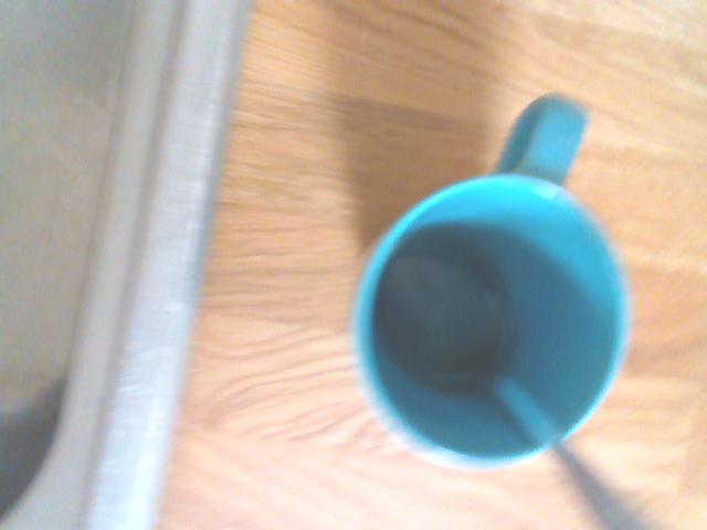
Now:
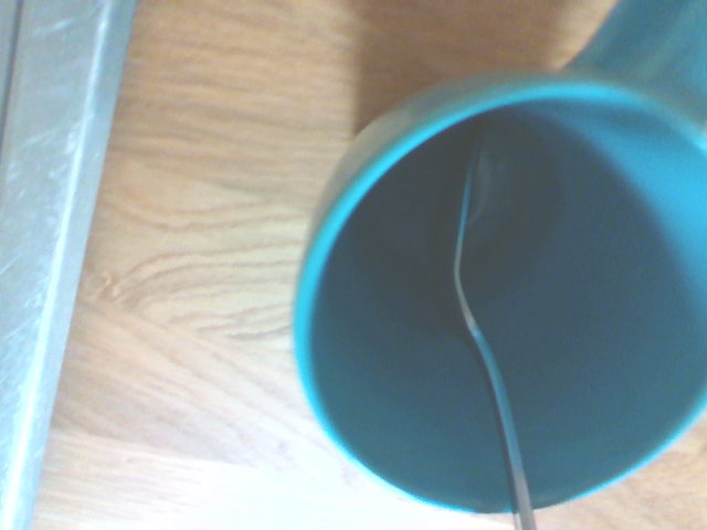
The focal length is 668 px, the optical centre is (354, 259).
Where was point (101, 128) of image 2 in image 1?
[191, 291]
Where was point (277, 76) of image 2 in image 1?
[305, 242]
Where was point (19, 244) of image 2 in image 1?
[136, 381]
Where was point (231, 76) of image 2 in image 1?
[275, 246]
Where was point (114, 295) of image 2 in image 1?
[200, 417]
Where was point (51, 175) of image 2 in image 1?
[159, 326]
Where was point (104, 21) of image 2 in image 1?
[194, 222]
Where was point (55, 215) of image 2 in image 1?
[161, 356]
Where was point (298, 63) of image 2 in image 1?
[318, 232]
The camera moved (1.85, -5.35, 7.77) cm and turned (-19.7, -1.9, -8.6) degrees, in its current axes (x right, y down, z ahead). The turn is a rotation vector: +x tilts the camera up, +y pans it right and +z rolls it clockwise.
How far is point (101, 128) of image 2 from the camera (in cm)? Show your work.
In image 1: (191, 291)
Lens distortion: small
With the camera's turn undone = (191, 291) rotated by (19.7, 1.9, 8.6) degrees = (222, 32)
Disparity in x = 222 - 101 = 121 px
Pixels from centre = 222 - 354 = -132 px
Depth = (focal length * move right - pixels from centre * move ahead) / disparity = (668 * 1.85 - (-132) * 7.77) / 121 = (1235.8 - (-1025.64)) / 121 = 2261.44 / 121 = 18.7 cm
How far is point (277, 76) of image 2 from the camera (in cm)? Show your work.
In image 1: (305, 242)
Lens distortion: small
With the camera's turn undone = (305, 242) rotated by (19.7, 1.9, 8.6) degrees = (346, -5)
Disparity in y = -5 - 76 = -81 px
Pixels from centre = -5 - 259 = -264 px
Depth = (focal length * move down - pixels from centre * move ahead) / disparity = (668 * (-5.35) - (-264) * 7.77) / (-81) = (-3573.8 - (-2051.28)) / (-81) = -1522.52 / (-81) = 18.8 cm
